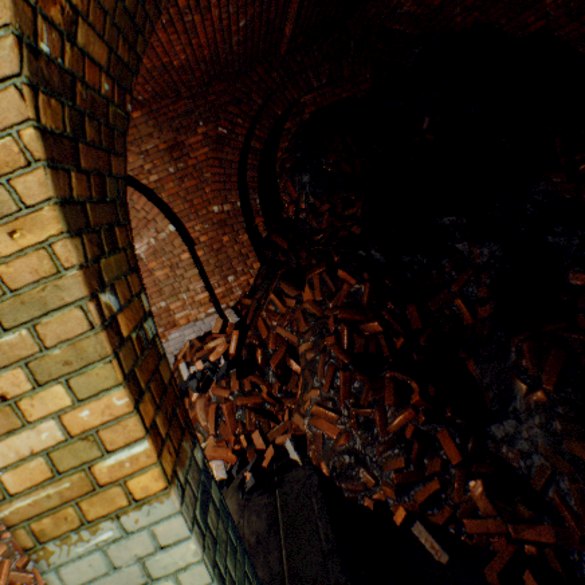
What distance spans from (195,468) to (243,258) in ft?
16.0

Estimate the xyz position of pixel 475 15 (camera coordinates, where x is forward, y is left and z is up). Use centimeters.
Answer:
(492, -222, 338)

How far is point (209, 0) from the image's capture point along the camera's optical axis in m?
3.57

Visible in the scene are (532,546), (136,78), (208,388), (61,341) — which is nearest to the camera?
(61,341)

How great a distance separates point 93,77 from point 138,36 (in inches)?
22.5

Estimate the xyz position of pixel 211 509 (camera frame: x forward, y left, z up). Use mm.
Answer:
(1732, 313, -811)

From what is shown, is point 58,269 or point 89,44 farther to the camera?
point 89,44

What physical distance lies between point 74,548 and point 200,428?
4143mm

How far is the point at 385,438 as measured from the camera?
13.1ft

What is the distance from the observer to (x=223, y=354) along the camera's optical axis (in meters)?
6.00

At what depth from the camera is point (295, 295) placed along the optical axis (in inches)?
209

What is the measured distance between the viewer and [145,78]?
477 centimetres

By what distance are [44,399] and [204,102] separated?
563 centimetres

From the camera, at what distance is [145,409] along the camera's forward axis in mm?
1409

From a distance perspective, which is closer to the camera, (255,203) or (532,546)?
(532,546)

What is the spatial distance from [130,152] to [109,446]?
5.58 meters

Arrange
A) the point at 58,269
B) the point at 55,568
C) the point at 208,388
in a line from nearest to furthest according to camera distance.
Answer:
the point at 58,269 < the point at 55,568 < the point at 208,388

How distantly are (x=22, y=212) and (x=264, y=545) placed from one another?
3497mm

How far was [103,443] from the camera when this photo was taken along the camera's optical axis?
52.5 inches

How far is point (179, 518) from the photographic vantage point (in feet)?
4.71

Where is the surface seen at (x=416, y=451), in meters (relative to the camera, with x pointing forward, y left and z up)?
(3.78, -1.03, -1.30)

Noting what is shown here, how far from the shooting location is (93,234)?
1.31 metres

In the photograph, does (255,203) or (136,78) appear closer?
(136,78)
